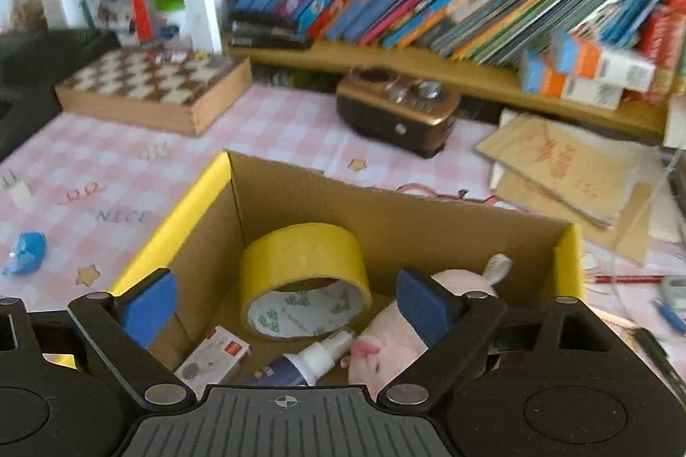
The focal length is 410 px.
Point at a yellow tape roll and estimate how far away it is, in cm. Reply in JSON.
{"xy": [285, 299], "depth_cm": 31.1}
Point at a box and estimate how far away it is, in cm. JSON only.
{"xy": [159, 90], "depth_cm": 51.7}
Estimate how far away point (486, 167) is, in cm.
42.3
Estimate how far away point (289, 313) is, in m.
0.301
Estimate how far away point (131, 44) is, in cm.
73.3
